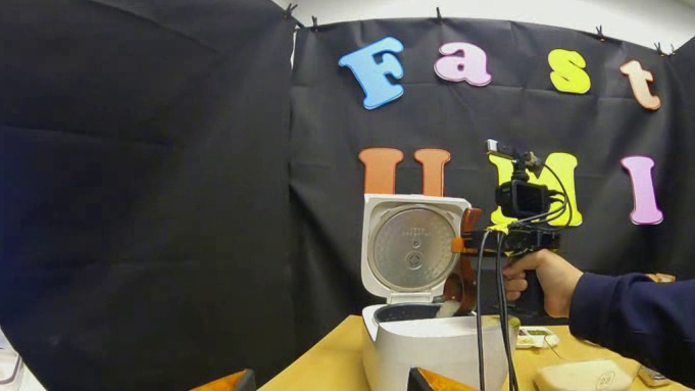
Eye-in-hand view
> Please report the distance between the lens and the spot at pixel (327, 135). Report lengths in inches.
Close to 45.5 in.
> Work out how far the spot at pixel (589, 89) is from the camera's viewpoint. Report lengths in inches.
Depth: 37.8 in.
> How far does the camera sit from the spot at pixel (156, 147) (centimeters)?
The spot at pixel (156, 147) sits about 71.5 cm away.
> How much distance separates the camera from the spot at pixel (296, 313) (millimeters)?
1074 mm from the camera.
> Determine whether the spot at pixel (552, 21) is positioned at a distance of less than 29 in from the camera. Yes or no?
No
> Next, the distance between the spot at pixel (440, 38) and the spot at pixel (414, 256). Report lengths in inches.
~40.4 in
